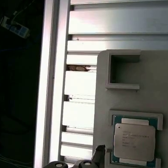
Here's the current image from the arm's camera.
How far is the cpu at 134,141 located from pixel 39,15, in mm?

1099

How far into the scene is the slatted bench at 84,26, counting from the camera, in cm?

22.3

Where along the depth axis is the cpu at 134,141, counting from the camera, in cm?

18.1

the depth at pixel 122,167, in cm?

19.5

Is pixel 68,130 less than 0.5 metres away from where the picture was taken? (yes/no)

yes

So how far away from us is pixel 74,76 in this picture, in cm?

22.1

